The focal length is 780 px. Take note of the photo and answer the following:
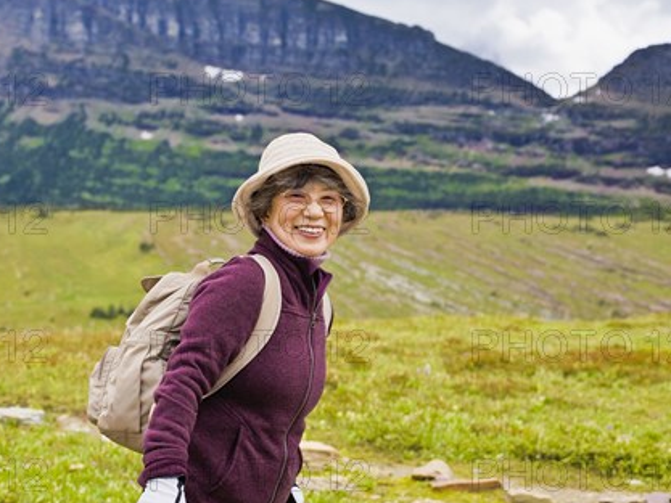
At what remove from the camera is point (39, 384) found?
19.9 m

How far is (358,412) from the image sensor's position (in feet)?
59.5

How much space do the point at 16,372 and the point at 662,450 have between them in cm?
1624

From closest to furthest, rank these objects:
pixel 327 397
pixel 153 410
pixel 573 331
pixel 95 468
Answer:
pixel 153 410 → pixel 95 468 → pixel 327 397 → pixel 573 331

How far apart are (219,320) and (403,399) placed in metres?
14.4

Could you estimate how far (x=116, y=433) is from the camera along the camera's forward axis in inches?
204

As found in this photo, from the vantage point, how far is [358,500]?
504 inches

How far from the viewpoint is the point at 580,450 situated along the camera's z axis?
15487mm

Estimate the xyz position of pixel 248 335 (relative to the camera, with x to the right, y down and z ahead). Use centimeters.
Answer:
(-58, 56, 518)

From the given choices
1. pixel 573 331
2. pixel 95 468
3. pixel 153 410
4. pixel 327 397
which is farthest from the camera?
pixel 573 331

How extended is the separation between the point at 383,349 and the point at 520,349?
4.49m

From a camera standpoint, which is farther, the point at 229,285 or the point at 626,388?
the point at 626,388

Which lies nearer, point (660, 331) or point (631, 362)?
point (631, 362)

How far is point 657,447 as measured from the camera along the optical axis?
15.6 m

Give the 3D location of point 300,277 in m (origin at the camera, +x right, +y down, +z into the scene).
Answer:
(-0.26, 0.19, 5.70)

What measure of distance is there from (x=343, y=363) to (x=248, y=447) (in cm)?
1802

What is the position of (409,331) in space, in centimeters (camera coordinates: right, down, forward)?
(301, 329, 3209)

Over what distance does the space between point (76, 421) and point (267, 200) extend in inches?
527

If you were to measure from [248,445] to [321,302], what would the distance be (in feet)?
4.07

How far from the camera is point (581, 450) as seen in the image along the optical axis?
1548cm

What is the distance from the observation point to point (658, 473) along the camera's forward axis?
1489cm

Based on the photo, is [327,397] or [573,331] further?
[573,331]

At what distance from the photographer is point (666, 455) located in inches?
602
